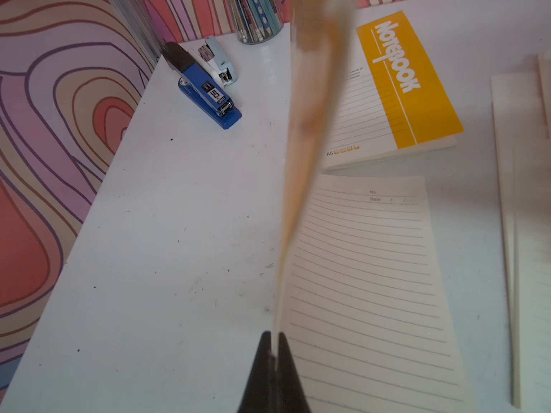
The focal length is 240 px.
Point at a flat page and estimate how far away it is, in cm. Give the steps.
Pixel: (364, 278)
Opposite edges: (280, 327), (443, 291)
Span in pixels = sqrt((443 - 280)**2 + (327 - 291)**2) = 167 px
Physical span ~ 13.8 cm
Distance = focal length * physical span / span in pixels = 240 * 13.8 / 167 = 19.8 cm
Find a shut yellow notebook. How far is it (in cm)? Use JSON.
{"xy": [405, 81], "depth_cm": 27.1}
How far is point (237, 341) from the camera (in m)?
0.217
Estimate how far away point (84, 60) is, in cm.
38.1
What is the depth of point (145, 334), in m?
0.240
